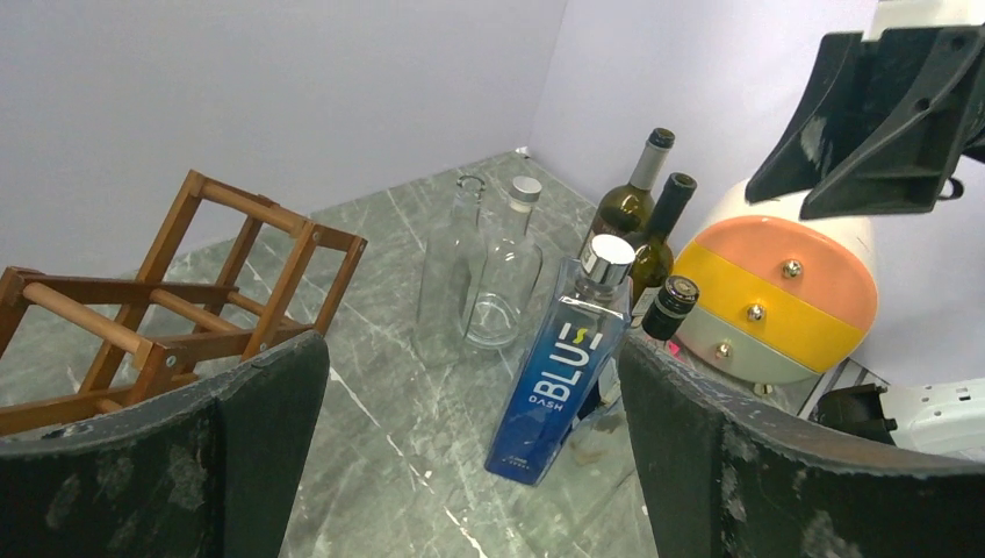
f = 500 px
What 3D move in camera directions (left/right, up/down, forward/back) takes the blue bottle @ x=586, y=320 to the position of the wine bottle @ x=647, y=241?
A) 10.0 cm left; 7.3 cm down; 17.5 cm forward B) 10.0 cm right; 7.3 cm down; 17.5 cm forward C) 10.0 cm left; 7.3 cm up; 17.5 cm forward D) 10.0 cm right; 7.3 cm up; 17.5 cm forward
D

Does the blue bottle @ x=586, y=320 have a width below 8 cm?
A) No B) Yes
B

